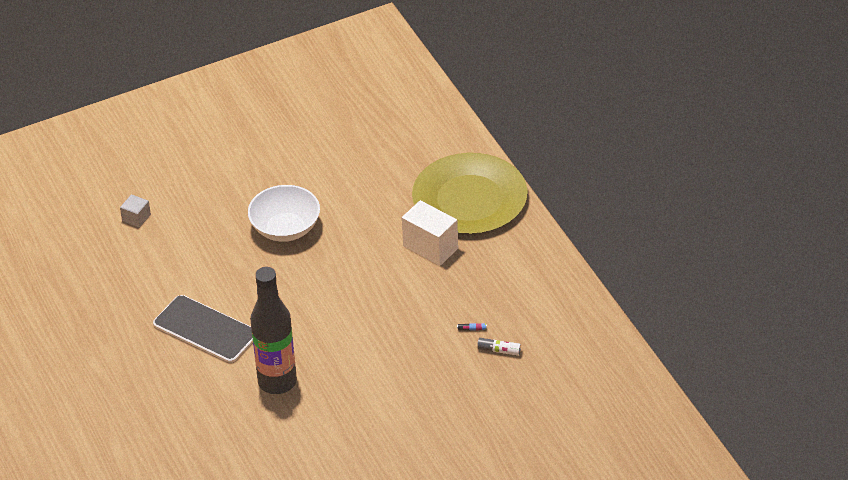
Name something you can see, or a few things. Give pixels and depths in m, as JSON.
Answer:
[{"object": "plate", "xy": [472, 190], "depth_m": 4.301}, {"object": "phone", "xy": [205, 328], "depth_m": 4.101}]

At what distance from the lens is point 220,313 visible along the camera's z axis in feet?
13.524

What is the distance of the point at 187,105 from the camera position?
14.682ft

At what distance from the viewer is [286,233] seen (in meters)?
4.247

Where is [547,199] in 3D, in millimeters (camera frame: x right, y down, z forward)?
(243, -80, 5226)

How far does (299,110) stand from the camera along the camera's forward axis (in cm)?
445.7

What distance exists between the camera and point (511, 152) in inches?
209.61

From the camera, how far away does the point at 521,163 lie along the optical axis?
5.301m

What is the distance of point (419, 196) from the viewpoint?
428.2cm

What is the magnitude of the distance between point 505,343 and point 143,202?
25.74 inches

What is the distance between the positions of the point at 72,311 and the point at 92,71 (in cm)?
147.5

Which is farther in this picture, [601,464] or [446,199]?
[446,199]

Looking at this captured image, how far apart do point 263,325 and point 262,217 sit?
0.389 metres

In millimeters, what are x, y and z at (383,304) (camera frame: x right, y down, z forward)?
(-63, 101, 4135)

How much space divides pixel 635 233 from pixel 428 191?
0.949 m

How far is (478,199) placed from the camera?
4.286m

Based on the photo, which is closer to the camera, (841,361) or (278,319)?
(278,319)

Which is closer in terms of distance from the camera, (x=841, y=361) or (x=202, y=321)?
(x=202, y=321)
